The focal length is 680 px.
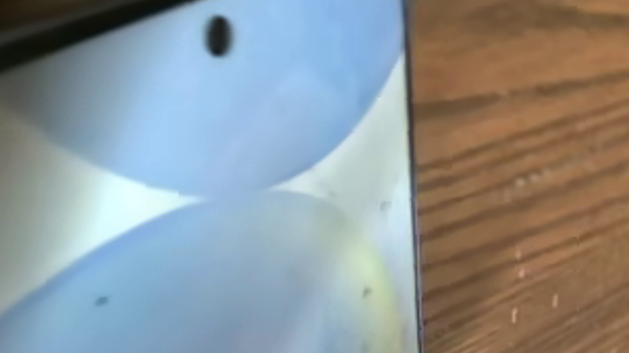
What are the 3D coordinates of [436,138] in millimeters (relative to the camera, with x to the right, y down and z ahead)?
(20, -6, 108)

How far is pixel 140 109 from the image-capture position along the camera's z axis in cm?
7.3

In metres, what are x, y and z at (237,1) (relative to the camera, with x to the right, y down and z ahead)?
(-0.008, -0.019, 0.077)

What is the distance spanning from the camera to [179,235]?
0.263 feet

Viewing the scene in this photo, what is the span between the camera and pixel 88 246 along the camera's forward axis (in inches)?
2.95

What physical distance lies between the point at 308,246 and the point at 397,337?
3.1 cm

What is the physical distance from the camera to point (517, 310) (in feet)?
0.446

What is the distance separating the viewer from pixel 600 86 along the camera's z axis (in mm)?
123

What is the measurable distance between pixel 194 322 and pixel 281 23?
37 mm

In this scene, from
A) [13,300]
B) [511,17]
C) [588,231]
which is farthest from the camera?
[588,231]

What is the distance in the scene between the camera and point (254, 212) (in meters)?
0.086

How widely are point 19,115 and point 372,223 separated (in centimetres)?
5.0

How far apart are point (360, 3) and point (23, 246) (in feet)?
0.155

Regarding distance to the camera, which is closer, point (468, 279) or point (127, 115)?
point (127, 115)

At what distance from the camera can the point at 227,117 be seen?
0.260 feet

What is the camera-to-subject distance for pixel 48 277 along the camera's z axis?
0.241 feet

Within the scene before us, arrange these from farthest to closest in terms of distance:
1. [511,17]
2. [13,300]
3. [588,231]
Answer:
1. [588,231]
2. [511,17]
3. [13,300]

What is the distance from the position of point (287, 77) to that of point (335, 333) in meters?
0.041

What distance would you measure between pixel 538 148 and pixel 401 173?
3.4cm

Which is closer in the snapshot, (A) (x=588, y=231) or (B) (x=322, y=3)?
(B) (x=322, y=3)

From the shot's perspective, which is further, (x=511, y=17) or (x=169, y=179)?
(x=511, y=17)

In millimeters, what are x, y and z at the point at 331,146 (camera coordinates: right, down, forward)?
(3, -4, 90)

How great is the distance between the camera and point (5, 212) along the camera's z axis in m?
0.070
